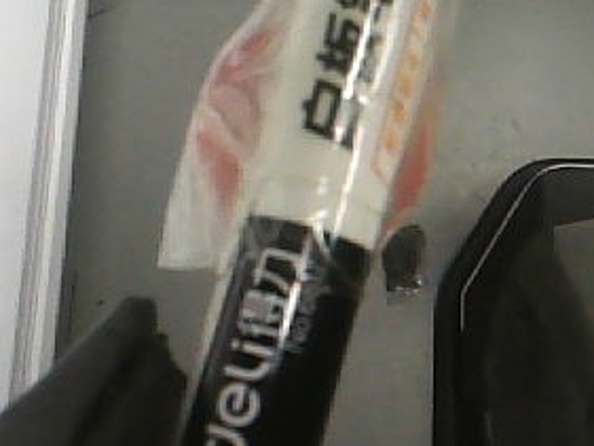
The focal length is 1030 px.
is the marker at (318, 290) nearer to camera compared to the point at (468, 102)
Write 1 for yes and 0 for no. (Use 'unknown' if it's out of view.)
1

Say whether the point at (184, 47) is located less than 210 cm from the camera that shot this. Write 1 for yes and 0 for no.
1

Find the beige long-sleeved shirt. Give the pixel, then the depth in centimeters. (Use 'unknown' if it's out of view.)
unknown

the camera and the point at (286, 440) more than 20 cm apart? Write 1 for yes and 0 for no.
0

